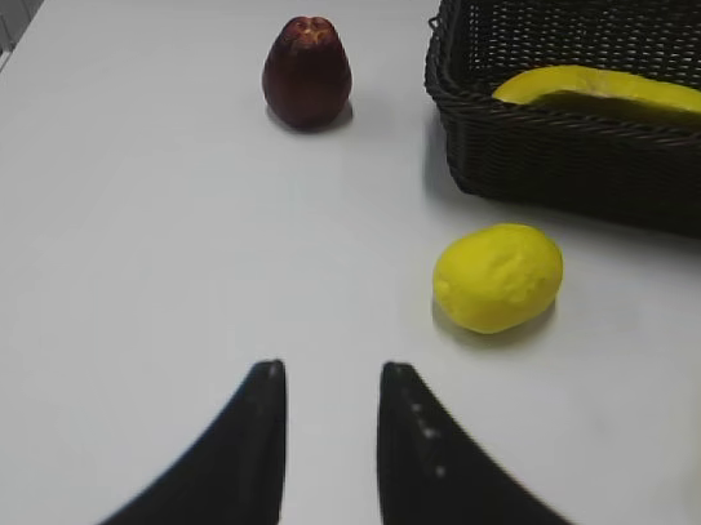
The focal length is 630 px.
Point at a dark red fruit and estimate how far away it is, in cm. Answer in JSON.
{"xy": [307, 71], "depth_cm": 46.6}
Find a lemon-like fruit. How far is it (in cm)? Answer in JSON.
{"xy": [497, 275], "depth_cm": 34.4}
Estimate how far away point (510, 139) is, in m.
0.40
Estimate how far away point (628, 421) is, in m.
0.34
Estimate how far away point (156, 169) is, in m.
0.47
